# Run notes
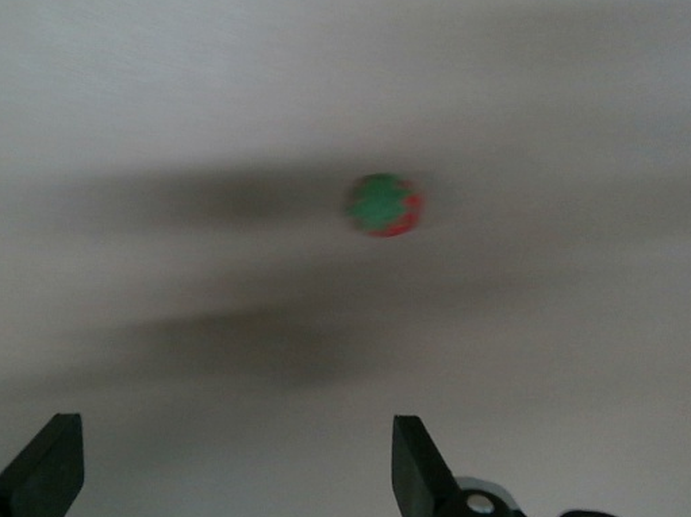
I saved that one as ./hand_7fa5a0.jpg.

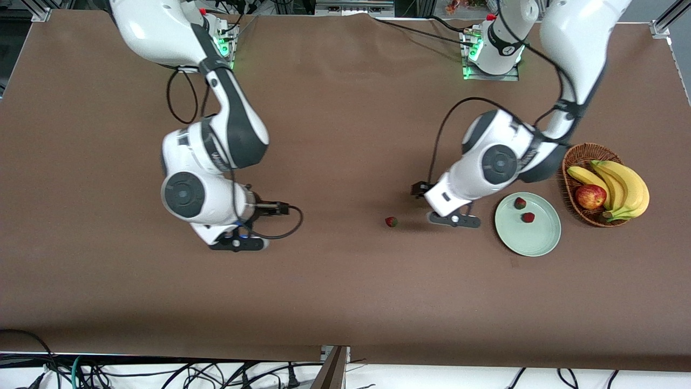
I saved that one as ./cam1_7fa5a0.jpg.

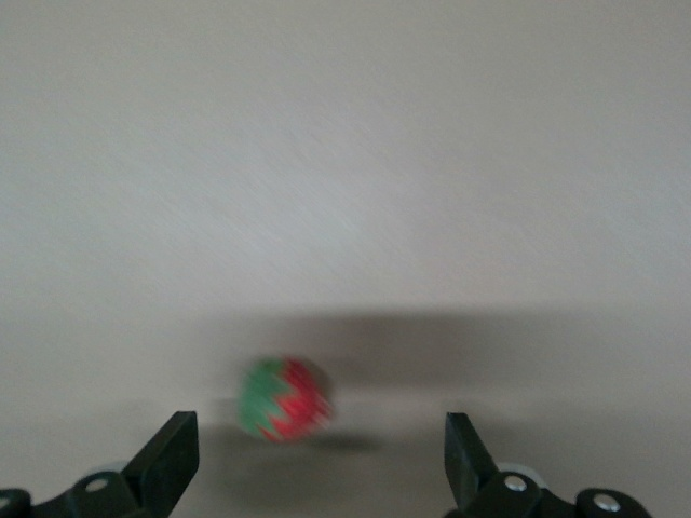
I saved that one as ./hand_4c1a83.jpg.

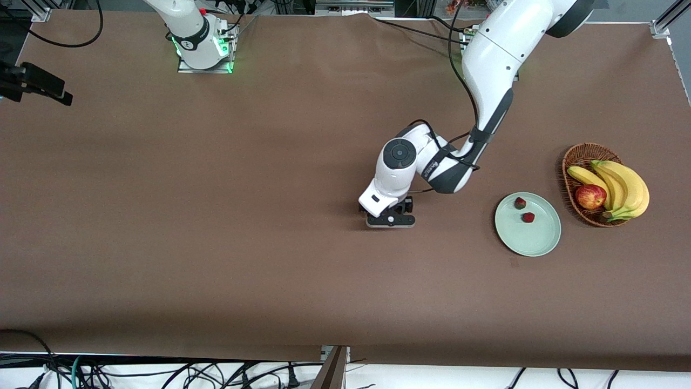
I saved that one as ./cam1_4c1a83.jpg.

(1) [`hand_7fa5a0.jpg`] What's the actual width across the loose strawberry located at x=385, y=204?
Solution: around 4.1 centimeters
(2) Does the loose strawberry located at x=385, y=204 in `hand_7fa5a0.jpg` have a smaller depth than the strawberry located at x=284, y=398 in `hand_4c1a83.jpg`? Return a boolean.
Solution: false
